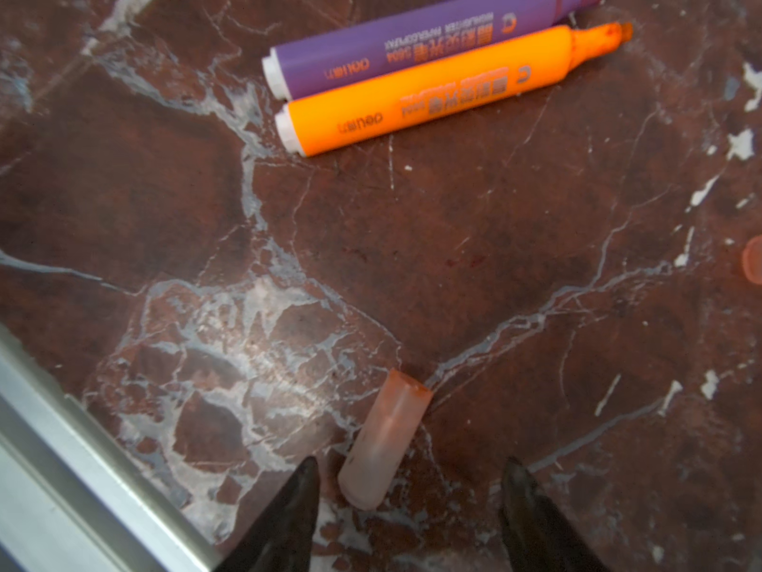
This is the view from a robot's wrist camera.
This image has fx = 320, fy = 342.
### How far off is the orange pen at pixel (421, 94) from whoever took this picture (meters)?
I'd say 0.103 m.

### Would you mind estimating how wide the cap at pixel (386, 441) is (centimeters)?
Probably around 1.5 cm.

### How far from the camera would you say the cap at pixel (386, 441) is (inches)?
The depth is 3.8 in.

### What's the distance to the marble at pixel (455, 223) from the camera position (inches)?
Its depth is about 4.5 in.

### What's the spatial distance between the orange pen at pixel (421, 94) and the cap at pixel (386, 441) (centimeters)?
Close to 10.2 cm.

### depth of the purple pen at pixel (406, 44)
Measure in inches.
Somewhere near 4.1 in.

